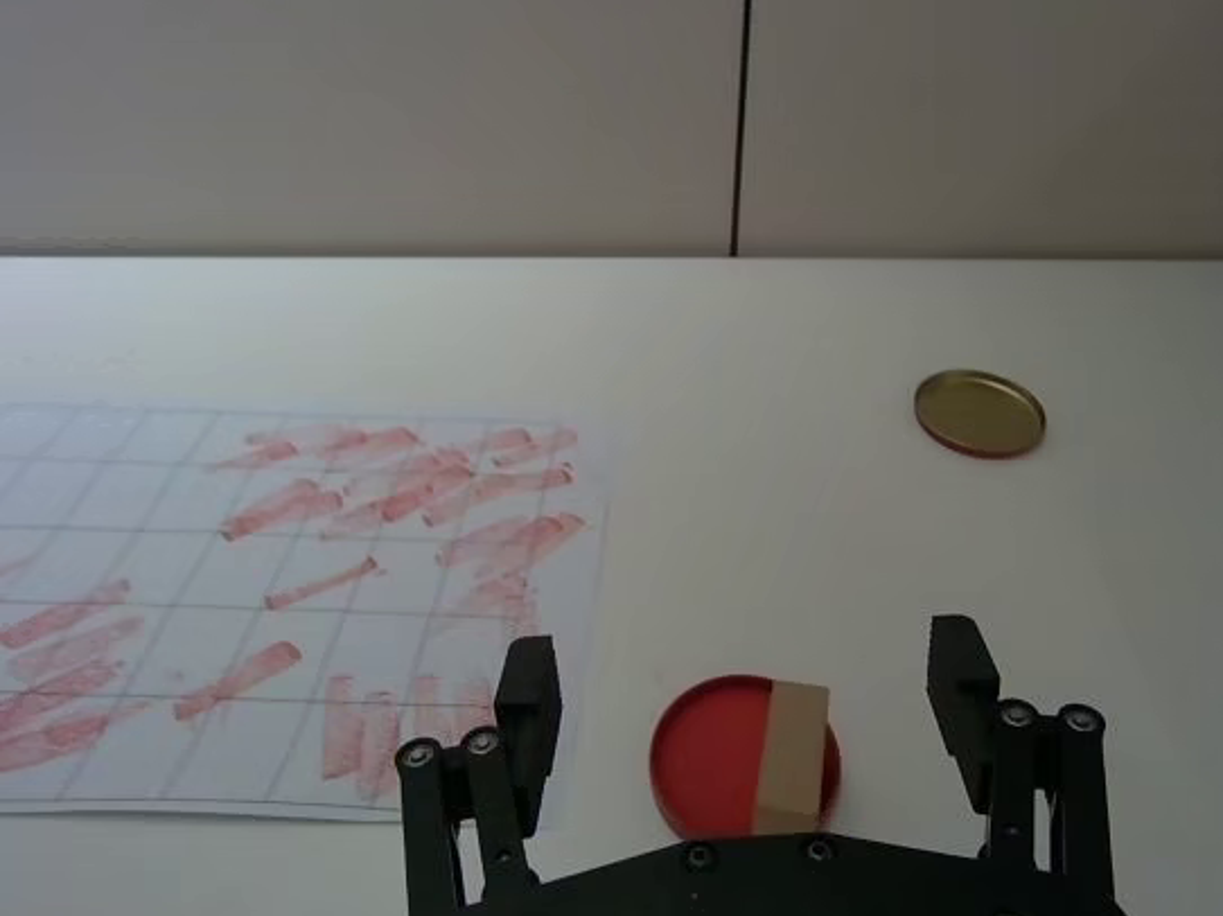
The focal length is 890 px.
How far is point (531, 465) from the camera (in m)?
0.406
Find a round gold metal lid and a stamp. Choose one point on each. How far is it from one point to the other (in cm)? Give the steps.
Round gold metal lid: at (980, 414), depth ≈ 44.8 cm
Stamp: at (788, 756), depth ≈ 25.4 cm
Gap in the image plane ≈ 15.1 cm
Depth gap = 44.8 - 25.4 = 19.4 cm
Total distance = sqrt(gap in the image plane^2 + depth gap^2) = sqrt(15.1^2 + 19.4^2) = 24.6 cm
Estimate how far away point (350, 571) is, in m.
0.354
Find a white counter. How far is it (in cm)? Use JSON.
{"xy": [1172, 608], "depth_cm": 36.2}
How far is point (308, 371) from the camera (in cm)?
44.9
